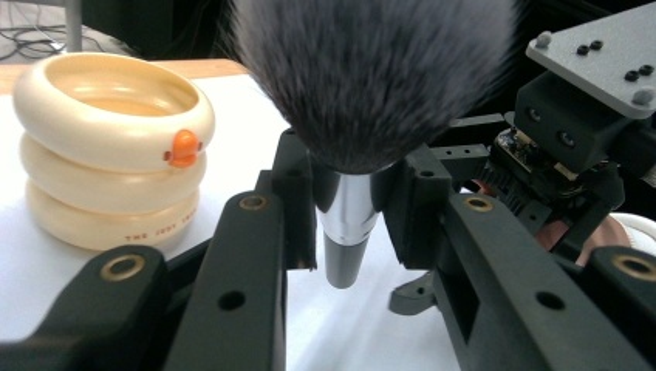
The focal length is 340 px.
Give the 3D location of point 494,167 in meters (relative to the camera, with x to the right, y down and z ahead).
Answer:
(0.095, -0.010, 0.191)

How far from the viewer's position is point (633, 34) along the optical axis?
0.498ft

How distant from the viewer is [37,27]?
1755 millimetres

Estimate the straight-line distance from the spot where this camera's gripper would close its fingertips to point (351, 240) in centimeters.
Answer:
2.6

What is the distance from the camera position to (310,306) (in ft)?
0.796

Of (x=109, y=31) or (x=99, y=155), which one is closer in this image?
(x=99, y=155)

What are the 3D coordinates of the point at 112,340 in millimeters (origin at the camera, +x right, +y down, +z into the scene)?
(-31, 22, 47)

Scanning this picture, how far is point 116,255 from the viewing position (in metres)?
0.063

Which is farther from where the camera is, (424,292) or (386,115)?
(424,292)

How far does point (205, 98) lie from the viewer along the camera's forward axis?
0.221 meters

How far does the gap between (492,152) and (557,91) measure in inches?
1.72

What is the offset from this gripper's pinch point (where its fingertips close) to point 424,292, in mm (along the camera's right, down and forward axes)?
(39, 53, 42)

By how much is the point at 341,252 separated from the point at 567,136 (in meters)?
0.123

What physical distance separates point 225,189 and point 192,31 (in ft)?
5.496

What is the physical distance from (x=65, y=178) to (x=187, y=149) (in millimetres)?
64

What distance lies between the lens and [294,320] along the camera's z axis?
22.9cm

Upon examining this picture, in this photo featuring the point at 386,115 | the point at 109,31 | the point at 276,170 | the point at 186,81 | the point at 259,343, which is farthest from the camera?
the point at 109,31

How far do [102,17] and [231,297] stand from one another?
217.8 cm

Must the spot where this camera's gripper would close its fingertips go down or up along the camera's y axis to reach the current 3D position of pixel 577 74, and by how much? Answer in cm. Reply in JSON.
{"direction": "up", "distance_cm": 4.3}

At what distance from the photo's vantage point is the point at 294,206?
0.291ft

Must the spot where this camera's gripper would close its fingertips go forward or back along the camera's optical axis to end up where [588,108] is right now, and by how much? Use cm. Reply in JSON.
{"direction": "forward", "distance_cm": 4.1}

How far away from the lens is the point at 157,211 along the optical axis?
0.210 metres

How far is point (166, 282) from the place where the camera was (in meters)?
0.064

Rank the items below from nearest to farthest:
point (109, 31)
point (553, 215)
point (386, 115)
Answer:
point (386, 115)
point (553, 215)
point (109, 31)

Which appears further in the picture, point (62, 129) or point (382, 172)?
point (62, 129)

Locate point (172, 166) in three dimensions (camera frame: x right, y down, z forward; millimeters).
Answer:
(-88, -11, 190)

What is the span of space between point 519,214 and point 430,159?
105 millimetres
